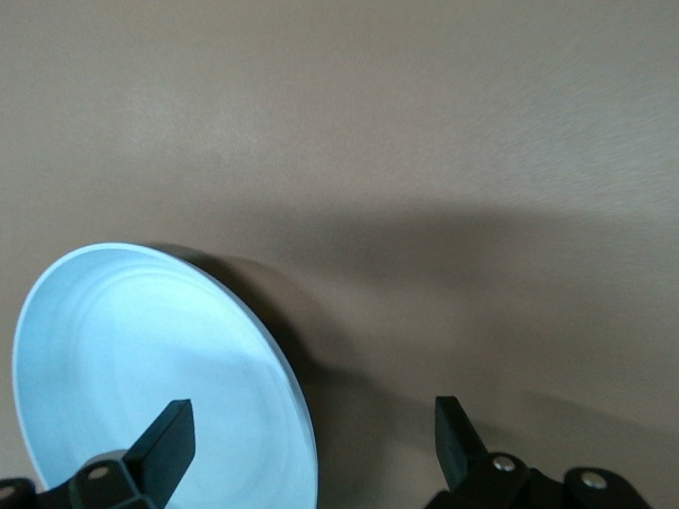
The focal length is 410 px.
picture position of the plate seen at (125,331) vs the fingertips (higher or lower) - higher
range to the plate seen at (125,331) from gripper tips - 13.9 cm
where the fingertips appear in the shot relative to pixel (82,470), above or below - above
